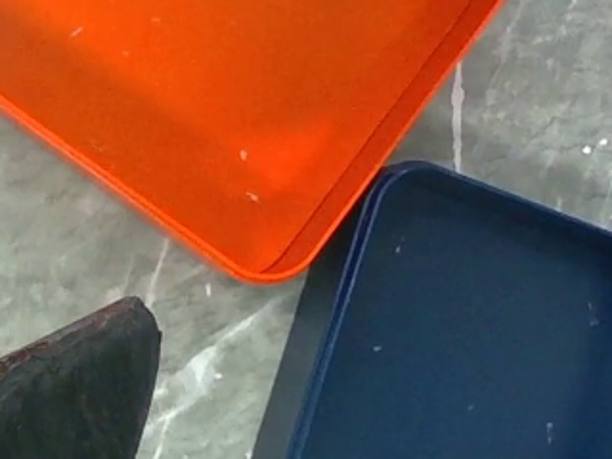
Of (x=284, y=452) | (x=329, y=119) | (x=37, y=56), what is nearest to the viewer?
(x=284, y=452)

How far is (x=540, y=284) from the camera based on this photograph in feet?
1.246

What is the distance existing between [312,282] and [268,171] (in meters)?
0.050

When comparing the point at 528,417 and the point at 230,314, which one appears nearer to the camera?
the point at 230,314

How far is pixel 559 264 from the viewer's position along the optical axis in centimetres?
38.1

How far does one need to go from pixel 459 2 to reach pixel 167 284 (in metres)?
0.179

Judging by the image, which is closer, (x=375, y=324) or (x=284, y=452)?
(x=284, y=452)

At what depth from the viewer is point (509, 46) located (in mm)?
380

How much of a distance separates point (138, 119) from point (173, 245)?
0.169ft

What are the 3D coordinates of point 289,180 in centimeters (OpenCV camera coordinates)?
(-0.5, -2.0, 35.1)

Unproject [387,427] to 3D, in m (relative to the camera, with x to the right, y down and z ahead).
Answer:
(0.037, 0.087, 0.362)

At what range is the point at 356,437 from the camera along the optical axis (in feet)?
1.176

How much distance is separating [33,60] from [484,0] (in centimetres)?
18.2

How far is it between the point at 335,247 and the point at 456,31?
0.361ft

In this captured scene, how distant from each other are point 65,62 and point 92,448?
234mm

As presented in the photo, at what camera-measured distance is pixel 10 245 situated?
32.8cm

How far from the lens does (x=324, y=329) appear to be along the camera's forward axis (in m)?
0.302

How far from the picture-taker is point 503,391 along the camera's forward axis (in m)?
0.376

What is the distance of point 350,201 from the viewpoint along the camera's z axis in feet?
0.980

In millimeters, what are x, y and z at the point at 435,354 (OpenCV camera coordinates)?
(59, 56, 367)

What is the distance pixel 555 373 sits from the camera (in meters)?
0.382

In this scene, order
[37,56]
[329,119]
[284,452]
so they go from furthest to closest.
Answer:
[329,119], [37,56], [284,452]
